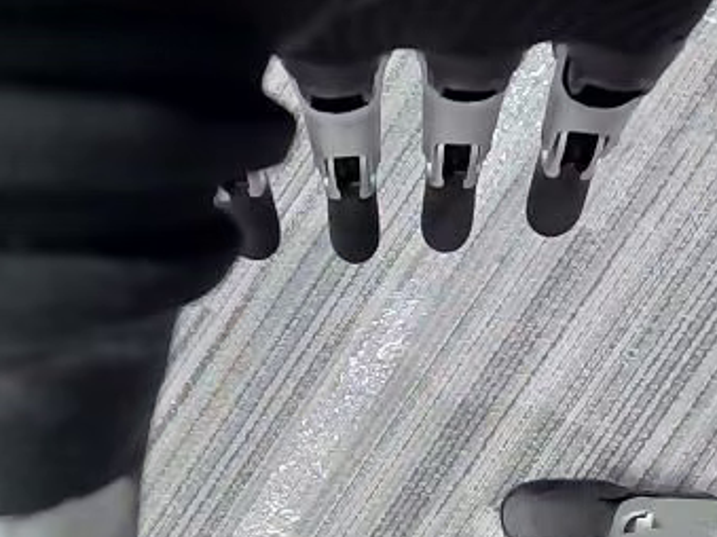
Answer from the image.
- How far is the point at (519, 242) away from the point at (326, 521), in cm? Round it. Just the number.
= 30
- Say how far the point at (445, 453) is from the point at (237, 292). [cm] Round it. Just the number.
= 25
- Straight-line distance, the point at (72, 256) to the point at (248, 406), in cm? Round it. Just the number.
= 56
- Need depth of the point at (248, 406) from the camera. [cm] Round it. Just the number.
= 59
